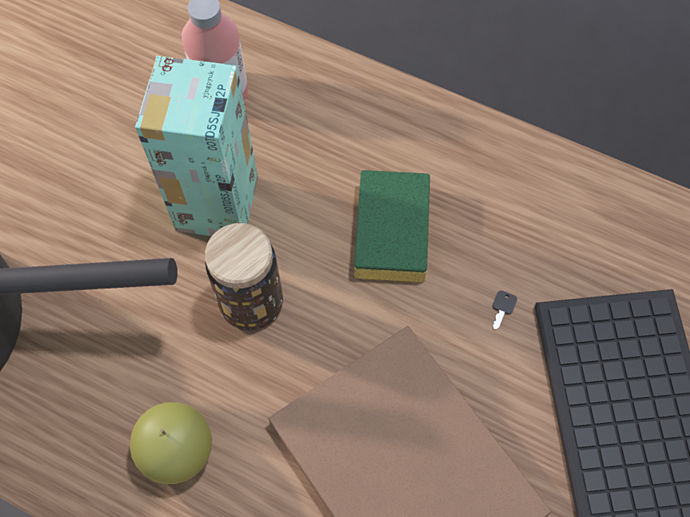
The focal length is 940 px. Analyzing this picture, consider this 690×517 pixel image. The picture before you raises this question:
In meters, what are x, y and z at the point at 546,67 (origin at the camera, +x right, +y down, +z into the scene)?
(0.265, -0.251, 1.239)

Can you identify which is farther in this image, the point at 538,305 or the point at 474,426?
the point at 538,305

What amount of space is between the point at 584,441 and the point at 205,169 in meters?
0.403

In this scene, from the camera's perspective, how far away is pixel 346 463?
2.648ft

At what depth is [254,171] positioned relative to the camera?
928 millimetres

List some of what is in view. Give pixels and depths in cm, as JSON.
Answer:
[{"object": "jar", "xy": [244, 276], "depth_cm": 78.4}, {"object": "box", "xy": [401, 442], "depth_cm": 81.4}]

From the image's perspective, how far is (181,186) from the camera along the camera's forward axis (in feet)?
2.753

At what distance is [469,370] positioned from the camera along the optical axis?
2.835ft

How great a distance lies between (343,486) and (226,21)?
0.446 metres

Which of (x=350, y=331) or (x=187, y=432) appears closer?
(x=187, y=432)

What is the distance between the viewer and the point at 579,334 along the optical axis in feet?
2.820

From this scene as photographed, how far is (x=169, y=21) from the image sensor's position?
1.038m

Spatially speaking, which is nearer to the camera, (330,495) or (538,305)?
(330,495)

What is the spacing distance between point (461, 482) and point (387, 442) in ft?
0.233

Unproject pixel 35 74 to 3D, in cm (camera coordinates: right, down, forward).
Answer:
(-33.2, -19.8, 101.0)

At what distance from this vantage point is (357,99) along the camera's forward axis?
992 millimetres

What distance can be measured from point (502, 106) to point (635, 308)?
1.822 feet

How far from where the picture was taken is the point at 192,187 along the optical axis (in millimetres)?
838
